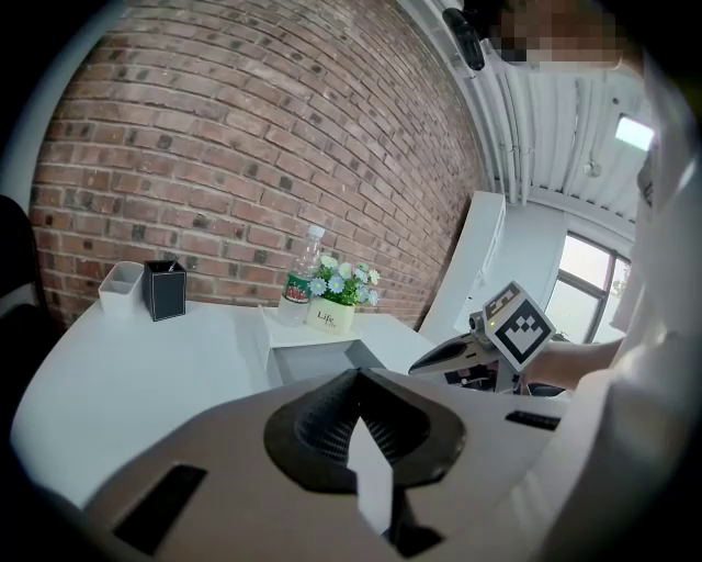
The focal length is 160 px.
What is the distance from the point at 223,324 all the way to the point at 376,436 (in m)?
0.447

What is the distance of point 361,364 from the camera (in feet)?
1.303

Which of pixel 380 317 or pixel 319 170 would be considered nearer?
pixel 319 170

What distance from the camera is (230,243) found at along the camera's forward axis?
401mm

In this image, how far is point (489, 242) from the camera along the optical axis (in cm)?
104.2

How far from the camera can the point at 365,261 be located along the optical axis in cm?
75.6

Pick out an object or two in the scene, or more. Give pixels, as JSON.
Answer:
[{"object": "white tray", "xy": [119, 288]}, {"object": "black holder", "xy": [166, 290]}]

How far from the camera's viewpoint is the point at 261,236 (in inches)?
17.68

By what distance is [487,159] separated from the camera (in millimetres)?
1292

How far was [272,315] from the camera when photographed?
36.0 centimetres

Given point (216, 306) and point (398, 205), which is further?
point (398, 205)

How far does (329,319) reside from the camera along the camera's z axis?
381 millimetres

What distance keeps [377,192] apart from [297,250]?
1.364 feet

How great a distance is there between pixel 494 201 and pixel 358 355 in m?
1.533

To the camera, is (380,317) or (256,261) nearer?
(256,261)

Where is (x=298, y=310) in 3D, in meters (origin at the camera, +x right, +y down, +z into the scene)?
(-0.123, 0.059, 0.352)

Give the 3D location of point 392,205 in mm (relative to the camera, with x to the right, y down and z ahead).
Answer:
(177, -366, 723)

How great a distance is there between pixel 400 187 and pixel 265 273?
701mm
